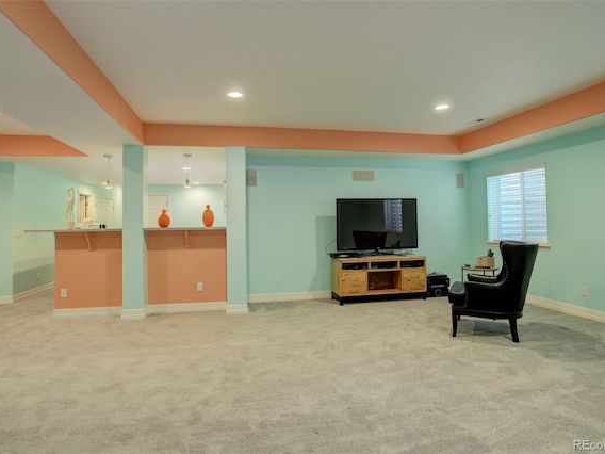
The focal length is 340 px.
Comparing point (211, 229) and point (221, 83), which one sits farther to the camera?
point (211, 229)

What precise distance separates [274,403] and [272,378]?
0.37 metres

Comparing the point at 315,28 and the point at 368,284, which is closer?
the point at 315,28

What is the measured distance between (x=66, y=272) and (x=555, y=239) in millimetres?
6690

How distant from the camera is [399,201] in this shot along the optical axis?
5.47 metres

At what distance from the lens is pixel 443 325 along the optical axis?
3.90 m

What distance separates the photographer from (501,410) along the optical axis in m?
2.11

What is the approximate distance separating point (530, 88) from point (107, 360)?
4975mm

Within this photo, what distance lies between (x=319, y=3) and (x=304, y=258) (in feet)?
12.6

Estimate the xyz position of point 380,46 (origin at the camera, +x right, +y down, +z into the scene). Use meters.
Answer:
(0.62, -1.42, 2.65)

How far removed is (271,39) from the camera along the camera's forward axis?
253 cm

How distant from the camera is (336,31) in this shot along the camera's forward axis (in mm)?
2429

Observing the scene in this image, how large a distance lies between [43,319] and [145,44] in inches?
154

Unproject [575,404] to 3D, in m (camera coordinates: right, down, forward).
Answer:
(1.76, 1.14, 2.16)

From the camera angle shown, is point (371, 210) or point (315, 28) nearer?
point (315, 28)

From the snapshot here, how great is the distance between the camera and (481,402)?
87.0 inches

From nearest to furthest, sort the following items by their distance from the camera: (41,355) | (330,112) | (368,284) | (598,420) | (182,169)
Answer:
(598,420), (41,355), (330,112), (368,284), (182,169)

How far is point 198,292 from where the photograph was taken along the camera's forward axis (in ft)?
15.9

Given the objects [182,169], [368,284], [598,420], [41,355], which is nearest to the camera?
[598,420]

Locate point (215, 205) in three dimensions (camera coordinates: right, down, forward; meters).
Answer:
(-2.46, -0.62, 9.49)

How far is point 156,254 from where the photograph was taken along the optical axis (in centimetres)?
477

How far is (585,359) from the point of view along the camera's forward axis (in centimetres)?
285

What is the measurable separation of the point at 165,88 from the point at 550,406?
13.4 feet
